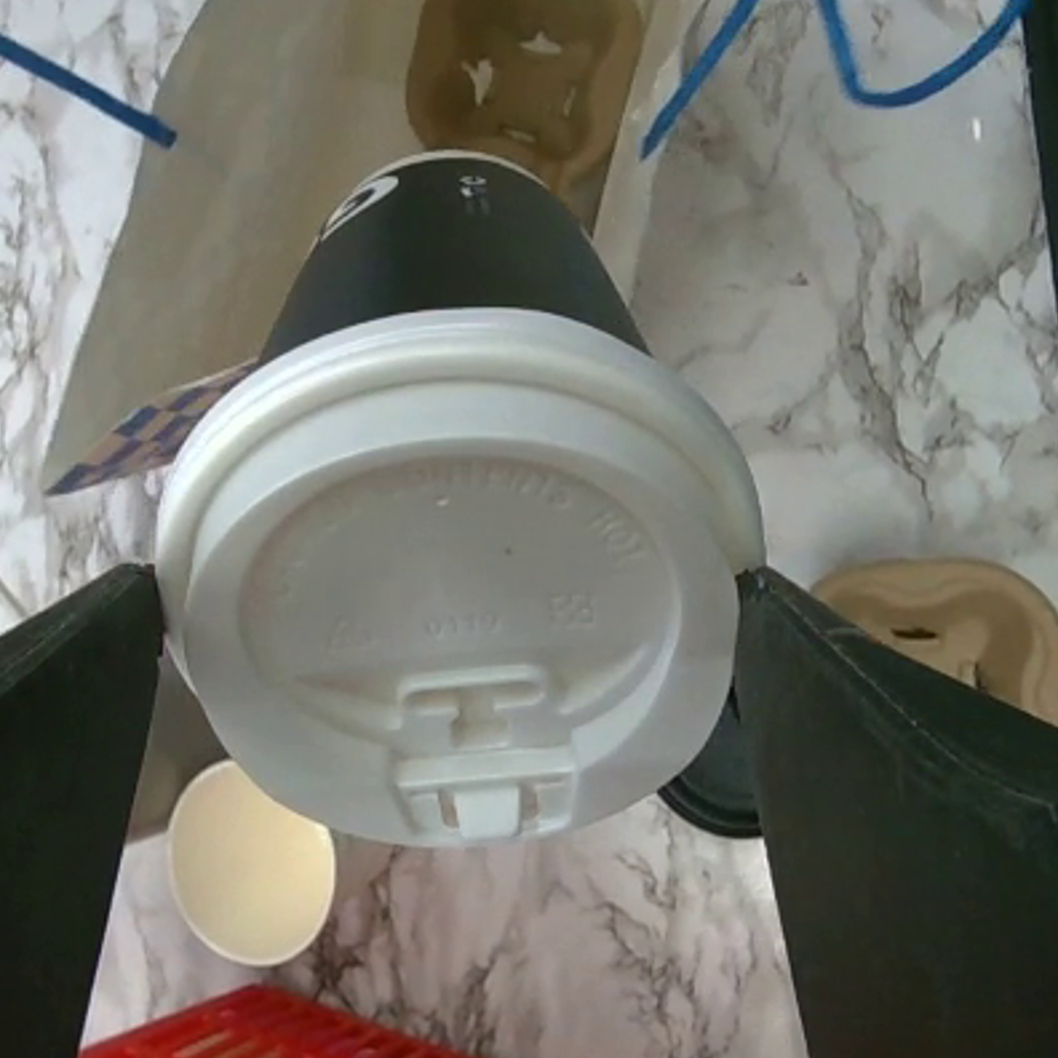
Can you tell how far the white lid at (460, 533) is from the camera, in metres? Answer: The white lid at (460, 533) appears at a camera distance of 0.132 m.
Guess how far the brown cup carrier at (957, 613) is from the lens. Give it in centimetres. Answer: The distance from the camera to the brown cup carrier at (957, 613) is 43.4 cm.
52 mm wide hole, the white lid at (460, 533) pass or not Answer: no
